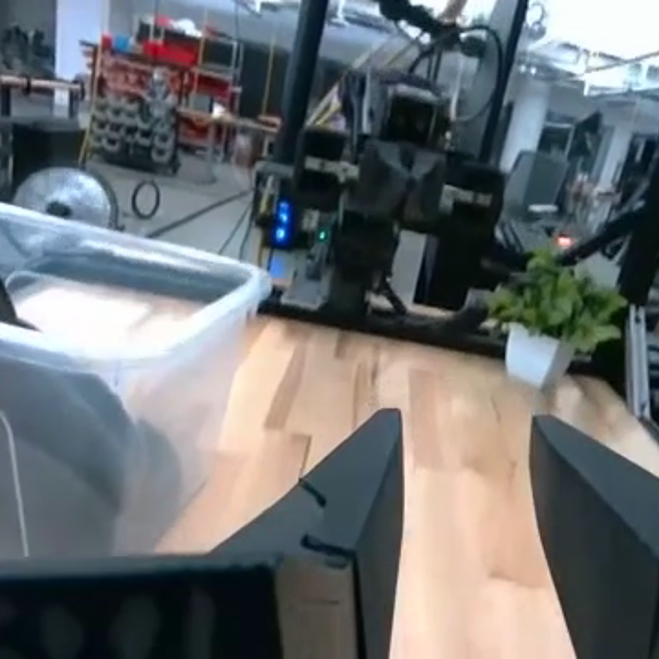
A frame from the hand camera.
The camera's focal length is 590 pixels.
<question>Left or right of the claw is the container near (22, 438)? Answer in a sentence.</question>
<answer>The answer is left.</answer>
<question>Please tell me how far I should go up or down in the tool frame to center on the container near (22, 438). Answer in a sentence.</question>
<answer>That's 8.0 cm down, gripper frame.</answer>
<question>What's the approach distance from the fingertips to the container near (22, 438)? Tell me briefly.</question>
<answer>Around 13.8 cm to go.</answer>
